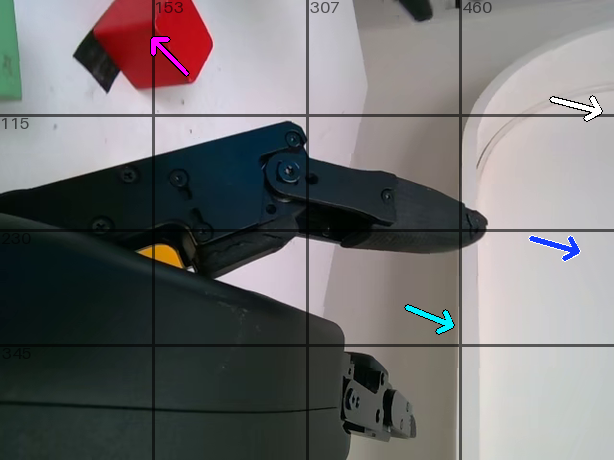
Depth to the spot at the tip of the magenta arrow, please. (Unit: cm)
The spot at the tip of the magenta arrow sits about 23.5 centimeters away.
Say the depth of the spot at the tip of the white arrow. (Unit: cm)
The depth is 101.5 centimeters.
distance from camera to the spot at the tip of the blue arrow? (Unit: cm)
It's about 87.3 centimeters away.
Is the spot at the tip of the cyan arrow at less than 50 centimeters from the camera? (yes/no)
No
